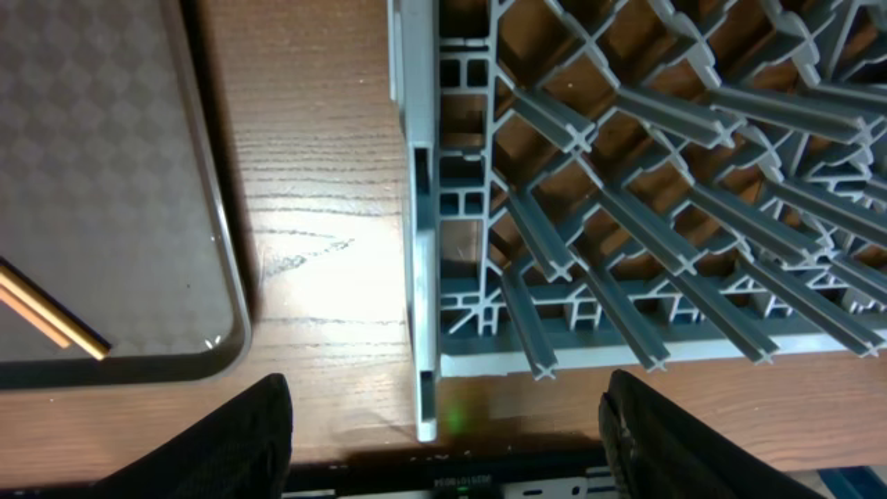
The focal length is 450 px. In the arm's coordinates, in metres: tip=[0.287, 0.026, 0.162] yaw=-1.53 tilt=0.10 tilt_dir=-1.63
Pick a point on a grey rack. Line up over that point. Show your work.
Grey rack: pixel (796, 300)
Spot straight below the gripper: (419, 258)
Gap right in the picture ~ 0.213 m
Gap up in the picture ~ -0.060 m
Picture right, in the arm's axes = (cos(yaw), sin(yaw)) = (cos(-1.53), sin(-1.53)) = (0.041, -0.999)
Picture up, in the arm's axes = (-sin(yaw), cos(yaw)) = (0.999, 0.041)
Move = gap right * picture right + gap up * picture up = 0.213 * (0.041, -0.999) + (-0.060) * (0.999, 0.041) = (-0.051, -0.215) m
New position = tip + move = (0.287, 0.026) + (-0.051, -0.215) = (0.236, -0.189) m
Length of the move = sqrt((-0.051)**2 + (-0.215)**2) = 0.221 m
Lined up already (within 0.02 m)? 0.221 >= 0.02, so no
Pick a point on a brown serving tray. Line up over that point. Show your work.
Brown serving tray: pixel (115, 237)
Spot straight below the gripper: (419, 258)
Gap right in the picture ~ -0.167 m
Gap up in the picture ~ -0.032 m (measured parallel to the ground, though from here the point appears above the landing spot)
Picture right, in the arm's axes = (cos(yaw), sin(yaw)) = (cos(-1.53), sin(-1.53)) = (0.041, -0.999)
Picture up, in the arm's axes = (-sin(yaw), cos(yaw)) = (0.999, 0.041)
Move = gap right * picture right + gap up * picture up = -0.167 * (0.041, -0.999) + (-0.032) * (0.999, 0.041) = (-0.039, 0.166) m
New position = tip + move = (0.287, 0.026) + (-0.039, 0.166) = (0.248, 0.192) m
Length of the move = sqrt((-0.039)**2 + 0.166**2) = 0.171 m
Lined up already (within 0.02 m)? 0.171 >= 0.02, so no
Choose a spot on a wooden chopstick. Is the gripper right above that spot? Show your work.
Wooden chopstick: pixel (97, 348)
Spot straight below the gripper: (419, 258)
Gap right in the picture ~ -0.201 m
Gap up in the picture ~ -0.108 m
Picture right, in the arm's axes = (cos(yaw), sin(yaw)) = (cos(-1.53), sin(-1.53)) = (0.041, -0.999)
Picture up, in the arm's axes = (-sin(yaw), cos(yaw)) = (0.999, 0.041)
Move = gap right * picture right + gap up * picture up = -0.201 * (0.041, -0.999) + (-0.108) * (0.999, 0.041) = (-0.116, 0.196) m
New position = tip + move = (0.287, 0.026) + (-0.116, 0.196) = (0.171, 0.222) m
Length of the move = sqrt((-0.116)**2 + 0.196**2) = 0.228 m
Lined up (within 0.02 m)? 0.228 >= 0.02, so no
